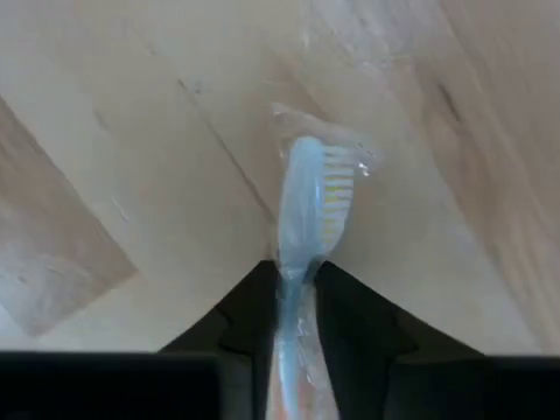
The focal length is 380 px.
From where the picture was taken, the spot at 328,167 is about 9.5 cm away.
From where the picture was taken, the spot at 30,104 is about 9.6 cm away.
From where the picture was taken, the spot at 44,30 is about 9.1 cm away.
